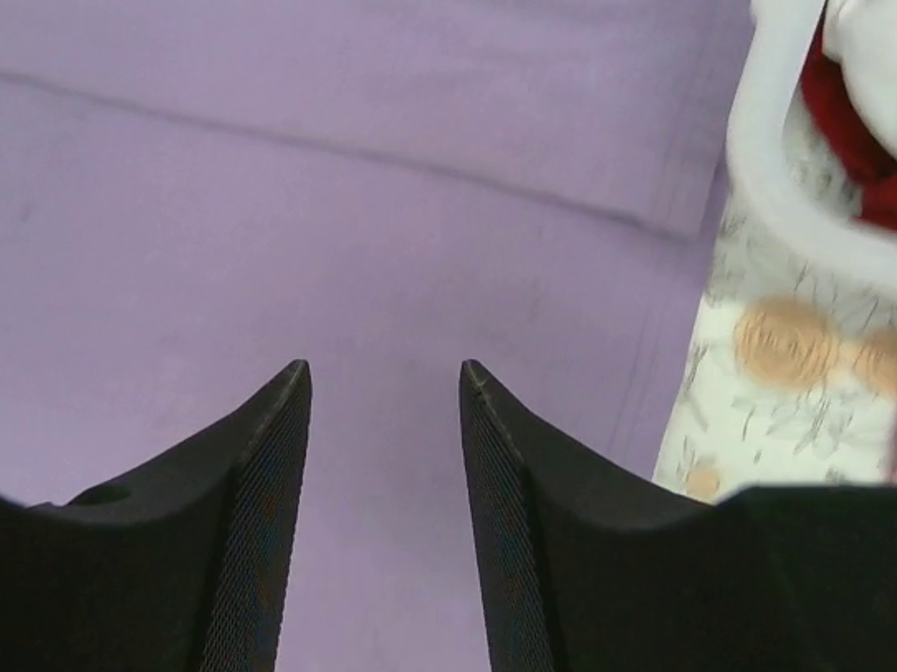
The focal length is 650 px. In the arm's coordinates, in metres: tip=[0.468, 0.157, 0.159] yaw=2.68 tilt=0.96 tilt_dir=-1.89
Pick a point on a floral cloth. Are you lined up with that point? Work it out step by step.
Floral cloth: at (795, 381)
Going straight down, the gripper lands at: (452, 357)
Offset right in the picture ≈ 0.140 m
Offset up in the picture ≈ -0.007 m
Picture right, in the arm's axes = (cos(yaw), sin(yaw)) = (cos(2.68), sin(2.68)) = (-0.895, 0.445)
Picture up, in the arm's axes = (-sin(yaw), cos(yaw)) = (-0.445, -0.895)
Move = offset right × picture right + offset up × picture up = 0.140 × (-0.895, 0.445) + (-0.007) × (-0.445, -0.895) = (-0.122, 0.069) m
Goal = tip + move = (0.468, 0.157) + (-0.122, 0.069) = (0.346, 0.226) m
Length of the move = √((-0.122)² + 0.069²) = 0.140 m
Lined up (within 0.02 m)? 0.140 ≥ 0.02, so no
